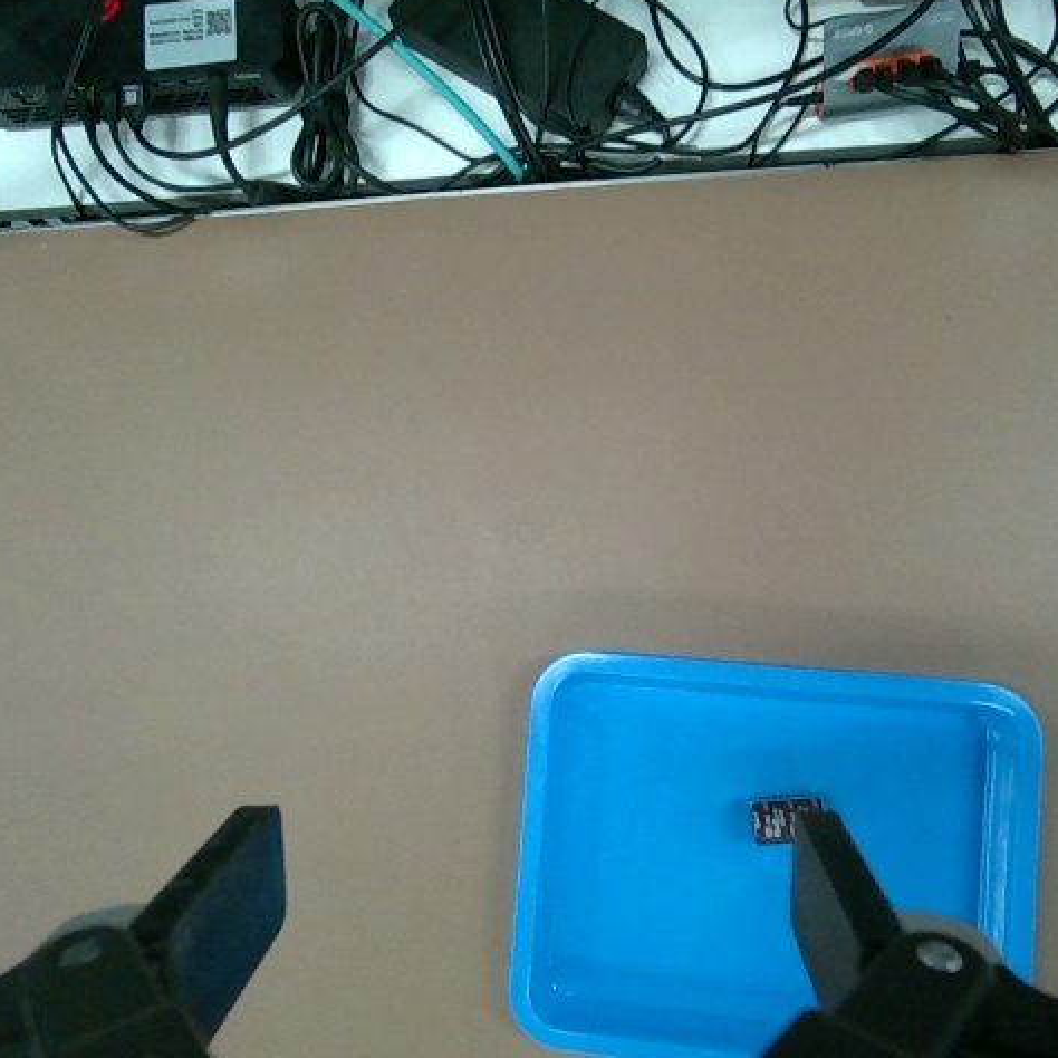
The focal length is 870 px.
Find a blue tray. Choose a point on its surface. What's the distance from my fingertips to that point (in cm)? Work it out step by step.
Where the fingertips would meet: pixel (537, 858), depth ≈ 16.4 cm
Blue tray: pixel (657, 951), depth ≈ 59.1 cm
Forward = object depth − fingertip depth = 59.1 − 16.4 = 42.7 cm
Right of the fingertips ≈ 5.5 cm
Down from the fingertips ≈ 22.6 cm
Straight-line distance = √(forward² + right² + down²) = √(42.7² + 5.5² + 22.6²) = 48.6 cm
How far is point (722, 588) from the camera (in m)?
0.608
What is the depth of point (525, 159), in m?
0.642
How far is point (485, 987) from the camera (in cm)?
60.2
